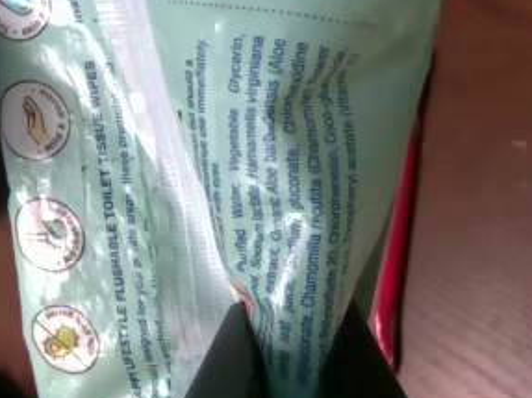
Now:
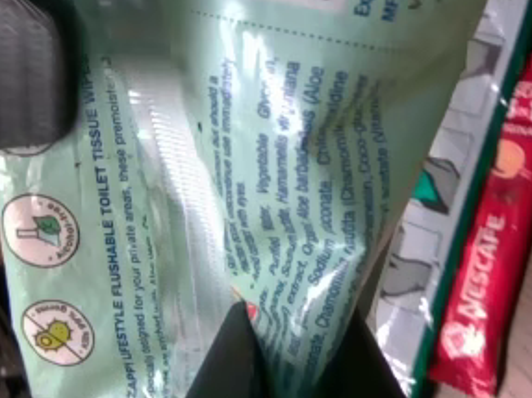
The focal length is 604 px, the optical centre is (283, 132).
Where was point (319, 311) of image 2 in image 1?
moved
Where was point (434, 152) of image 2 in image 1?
hidden
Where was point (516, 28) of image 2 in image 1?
hidden
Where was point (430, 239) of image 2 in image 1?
hidden
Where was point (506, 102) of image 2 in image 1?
hidden
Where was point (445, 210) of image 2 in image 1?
hidden
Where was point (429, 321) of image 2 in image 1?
hidden
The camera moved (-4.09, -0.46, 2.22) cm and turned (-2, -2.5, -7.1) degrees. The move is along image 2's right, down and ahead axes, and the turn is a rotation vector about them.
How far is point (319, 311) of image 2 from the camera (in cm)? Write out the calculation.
Match in image 1: it moved, so can't triangulate
Estimated depth ~ 7.0 cm
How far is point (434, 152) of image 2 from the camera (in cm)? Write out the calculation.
Match in image 1: hidden, so can't triangulate
Estimated depth ~ 28.0 cm
